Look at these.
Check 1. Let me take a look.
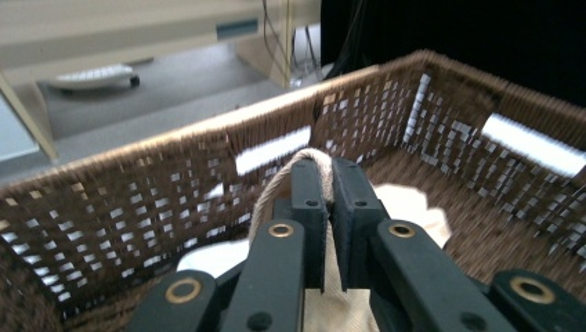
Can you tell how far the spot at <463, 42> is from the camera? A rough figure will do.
About 118 cm.
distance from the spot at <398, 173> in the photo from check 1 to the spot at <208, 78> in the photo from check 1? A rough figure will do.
About 172 cm.
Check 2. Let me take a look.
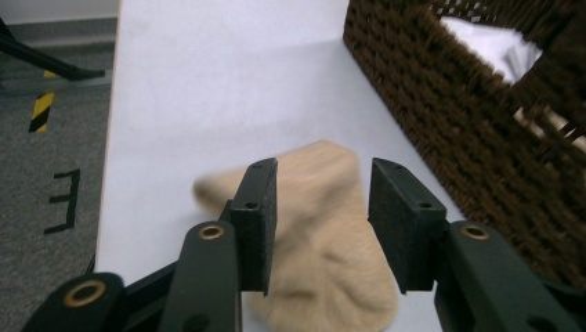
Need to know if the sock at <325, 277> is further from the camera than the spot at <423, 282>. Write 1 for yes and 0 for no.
1
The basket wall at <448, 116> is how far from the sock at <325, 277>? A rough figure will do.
About 12 cm.
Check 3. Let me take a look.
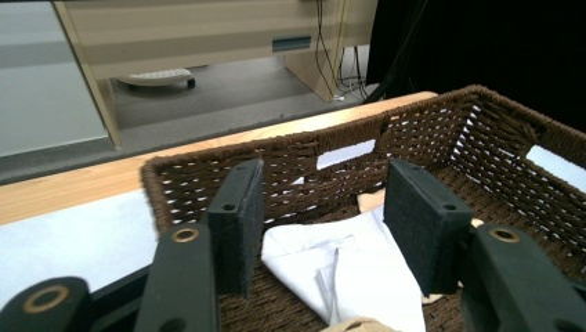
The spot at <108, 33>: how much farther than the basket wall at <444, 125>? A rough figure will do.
About 78 cm.
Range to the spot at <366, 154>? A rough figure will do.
About 33 cm.
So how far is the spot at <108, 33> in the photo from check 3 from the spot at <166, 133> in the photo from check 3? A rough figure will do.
About 51 cm.
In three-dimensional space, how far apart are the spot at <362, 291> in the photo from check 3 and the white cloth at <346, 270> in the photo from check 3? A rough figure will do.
About 2 cm.
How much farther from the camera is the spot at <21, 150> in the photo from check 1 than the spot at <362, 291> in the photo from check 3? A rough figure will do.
93 cm.
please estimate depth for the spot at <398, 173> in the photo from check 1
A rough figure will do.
About 34 cm.
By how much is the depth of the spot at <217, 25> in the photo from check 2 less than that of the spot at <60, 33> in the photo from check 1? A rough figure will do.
76 cm.
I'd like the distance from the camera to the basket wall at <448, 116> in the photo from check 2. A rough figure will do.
About 18 cm.
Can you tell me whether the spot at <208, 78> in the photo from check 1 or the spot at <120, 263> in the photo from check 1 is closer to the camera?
The spot at <120, 263> in the photo from check 1.
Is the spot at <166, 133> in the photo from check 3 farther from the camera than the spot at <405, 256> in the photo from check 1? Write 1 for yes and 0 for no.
1
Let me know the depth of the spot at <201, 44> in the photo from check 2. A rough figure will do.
About 27 cm.
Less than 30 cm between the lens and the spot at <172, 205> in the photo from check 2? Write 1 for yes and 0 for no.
1
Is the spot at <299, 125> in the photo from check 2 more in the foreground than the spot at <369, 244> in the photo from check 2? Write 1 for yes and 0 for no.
0
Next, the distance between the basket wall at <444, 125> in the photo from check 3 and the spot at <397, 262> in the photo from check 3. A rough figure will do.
About 19 cm.
